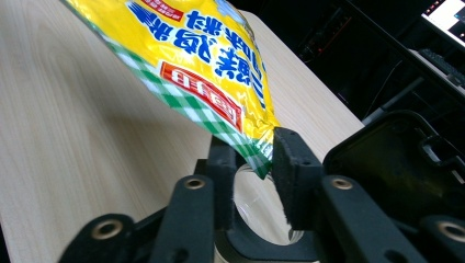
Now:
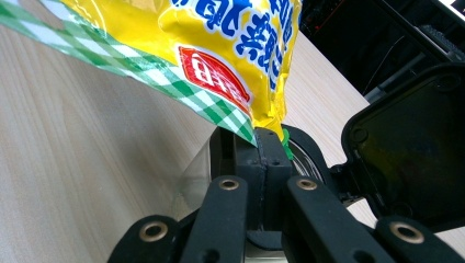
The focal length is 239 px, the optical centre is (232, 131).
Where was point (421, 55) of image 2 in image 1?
[421, 78]
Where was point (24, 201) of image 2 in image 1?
[60, 218]
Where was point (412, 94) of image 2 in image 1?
[376, 134]
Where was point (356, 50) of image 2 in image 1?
[359, 72]
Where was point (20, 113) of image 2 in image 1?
[56, 144]
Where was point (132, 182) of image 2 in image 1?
[145, 203]
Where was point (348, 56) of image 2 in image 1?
[350, 77]
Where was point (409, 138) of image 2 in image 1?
[373, 170]
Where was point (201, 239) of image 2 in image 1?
on the gripper
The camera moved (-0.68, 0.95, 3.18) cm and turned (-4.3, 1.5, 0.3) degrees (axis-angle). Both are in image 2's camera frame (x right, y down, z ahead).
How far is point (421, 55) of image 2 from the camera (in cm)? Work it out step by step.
Match in image 1: (421, 78)
Lens distortion: small
Without the rotation = (421, 78) rotated by (4.3, -1.5, -0.3) degrees = (414, 59)
Shift in x = 414 − 421 = -7 px, too small to triangulate
Estimated depth ≈ 130.3 cm
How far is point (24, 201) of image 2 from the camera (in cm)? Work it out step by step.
Match in image 1: (60, 218)
Lens distortion: small
Without the rotation = (60, 218) rotated by (4.3, -1.5, -0.3) degrees = (55, 201)
Shift in x = 55 − 24 = 31 px
Pixels from centre = 55 − 232 = -177 px
Depth = (focal length × move right − pixels from centre × move ahead) / shift = (239 × (-0.68) − (-177) × 3.18) / 31 = (-162.52 − (-562.86)) / 31 = 400.34 / 31 = 12.9 cm
